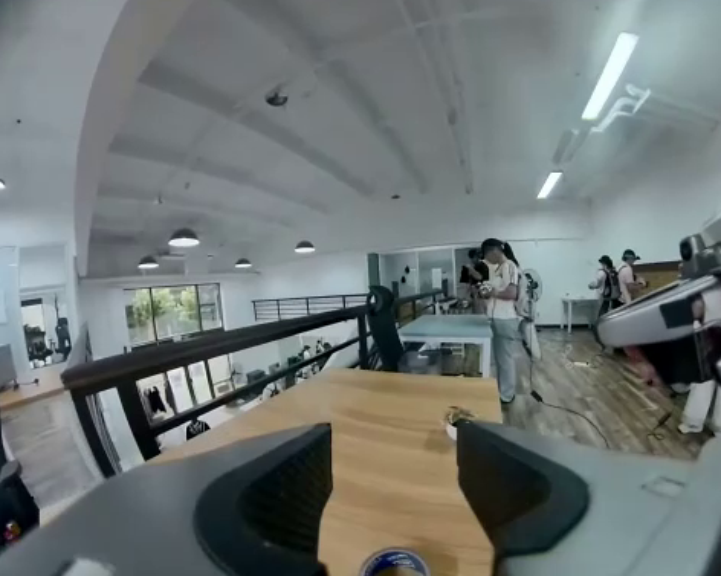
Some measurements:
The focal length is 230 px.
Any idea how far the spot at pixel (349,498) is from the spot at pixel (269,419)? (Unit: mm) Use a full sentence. The 3D distance between the spot at pixel (349,498) and the spot at pixel (269,419) comes to 419 mm.
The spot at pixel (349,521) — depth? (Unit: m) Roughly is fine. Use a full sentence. From the lens, the spot at pixel (349,521) is about 0.28 m away.
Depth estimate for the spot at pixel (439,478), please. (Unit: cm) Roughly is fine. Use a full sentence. The spot at pixel (439,478) is at a depth of 35 cm.
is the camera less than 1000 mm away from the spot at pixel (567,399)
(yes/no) no
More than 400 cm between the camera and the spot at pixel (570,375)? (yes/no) no
